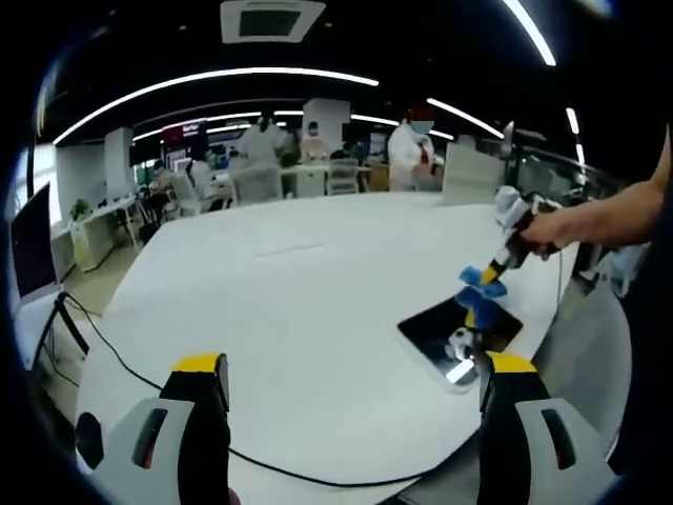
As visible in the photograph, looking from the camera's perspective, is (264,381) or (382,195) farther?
(382,195)

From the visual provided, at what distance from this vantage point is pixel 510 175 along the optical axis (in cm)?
166.5

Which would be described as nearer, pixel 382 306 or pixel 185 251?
pixel 382 306

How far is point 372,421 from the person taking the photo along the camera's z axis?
20.8 cm

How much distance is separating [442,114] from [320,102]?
10.751ft

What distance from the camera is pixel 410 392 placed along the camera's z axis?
9.55 inches

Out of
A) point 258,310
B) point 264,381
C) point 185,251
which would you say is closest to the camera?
point 264,381

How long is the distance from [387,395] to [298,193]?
3.065m

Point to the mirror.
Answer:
[460, 335]

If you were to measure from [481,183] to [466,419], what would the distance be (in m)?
1.525

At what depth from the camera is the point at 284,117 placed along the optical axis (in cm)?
469.2

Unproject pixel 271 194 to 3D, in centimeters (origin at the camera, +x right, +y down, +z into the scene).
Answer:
(-70.1, -57.5, 190.7)

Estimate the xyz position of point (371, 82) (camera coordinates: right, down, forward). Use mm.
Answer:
(455, -3382, 3343)

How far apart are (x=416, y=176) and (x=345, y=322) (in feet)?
5.033

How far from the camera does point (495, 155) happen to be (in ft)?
16.742

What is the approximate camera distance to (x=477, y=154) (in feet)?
3.828

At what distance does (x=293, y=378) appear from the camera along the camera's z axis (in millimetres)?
261

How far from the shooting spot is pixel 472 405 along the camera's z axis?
211 mm
